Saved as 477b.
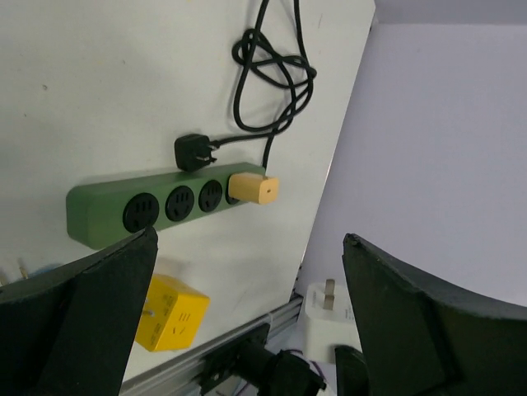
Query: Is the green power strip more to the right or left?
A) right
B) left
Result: B
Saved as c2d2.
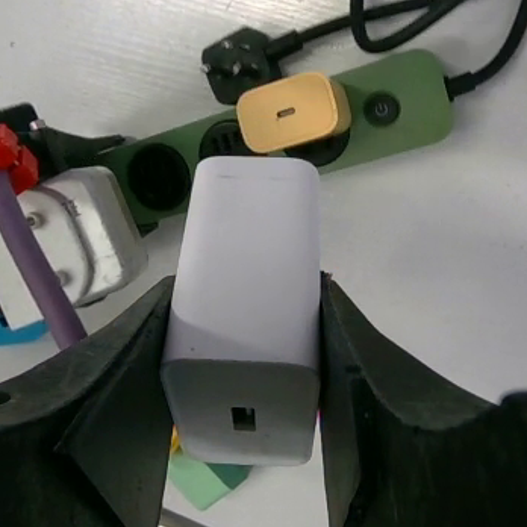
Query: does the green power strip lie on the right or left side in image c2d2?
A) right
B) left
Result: A
